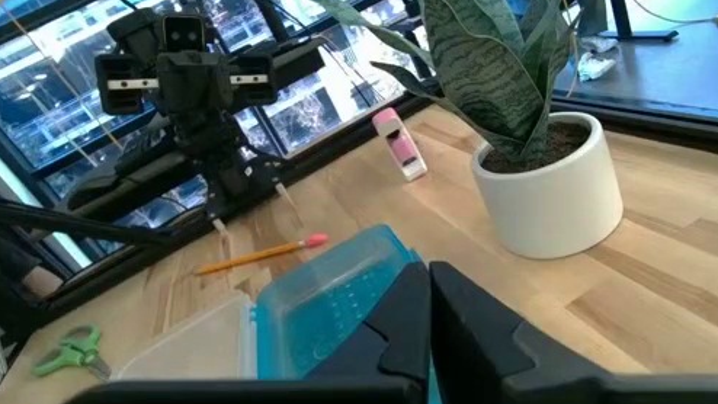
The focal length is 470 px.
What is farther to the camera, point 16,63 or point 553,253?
point 16,63

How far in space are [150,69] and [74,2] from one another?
356.9cm

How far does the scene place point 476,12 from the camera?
0.33 m

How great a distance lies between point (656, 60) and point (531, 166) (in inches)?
130.48

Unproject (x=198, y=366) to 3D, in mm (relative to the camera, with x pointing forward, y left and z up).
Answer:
(439, 146, -151)

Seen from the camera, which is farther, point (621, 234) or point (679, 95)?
point (679, 95)

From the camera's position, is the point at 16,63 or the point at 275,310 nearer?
the point at 275,310

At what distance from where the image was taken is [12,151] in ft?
11.43

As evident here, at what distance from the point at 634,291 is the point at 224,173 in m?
0.59

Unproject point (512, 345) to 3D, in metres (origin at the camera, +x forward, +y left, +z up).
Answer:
(0.065, -0.022, -0.020)

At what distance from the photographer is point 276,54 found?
60.3cm

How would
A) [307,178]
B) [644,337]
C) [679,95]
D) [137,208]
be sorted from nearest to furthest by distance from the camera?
[644,337]
[307,178]
[137,208]
[679,95]

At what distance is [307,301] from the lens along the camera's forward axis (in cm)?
44.7

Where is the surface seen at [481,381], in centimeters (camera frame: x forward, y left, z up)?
(6.4, -1.7, -2.5)

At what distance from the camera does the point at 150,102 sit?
1.759ft

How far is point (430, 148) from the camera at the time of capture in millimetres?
637

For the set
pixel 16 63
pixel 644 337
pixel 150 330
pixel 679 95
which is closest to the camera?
pixel 644 337

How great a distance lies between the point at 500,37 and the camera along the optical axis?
1.101ft

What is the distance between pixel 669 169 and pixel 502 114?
172 millimetres

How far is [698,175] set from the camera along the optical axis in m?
0.35

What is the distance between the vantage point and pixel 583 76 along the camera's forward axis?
3198mm

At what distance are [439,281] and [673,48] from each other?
369.8 cm

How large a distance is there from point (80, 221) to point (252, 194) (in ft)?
0.81
